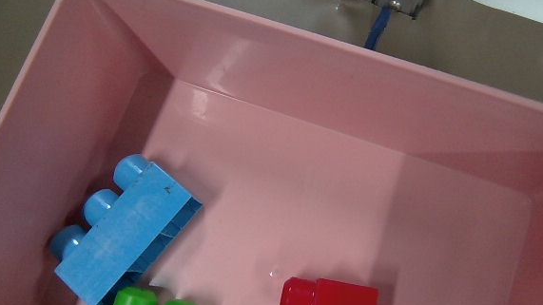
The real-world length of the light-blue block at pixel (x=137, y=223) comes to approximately 9.5 centimetres.
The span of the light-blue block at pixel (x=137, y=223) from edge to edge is 6.1 centimetres.
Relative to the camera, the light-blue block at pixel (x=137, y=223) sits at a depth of 28.3 centimetres.
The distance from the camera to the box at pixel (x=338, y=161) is 31.8 centimetres.
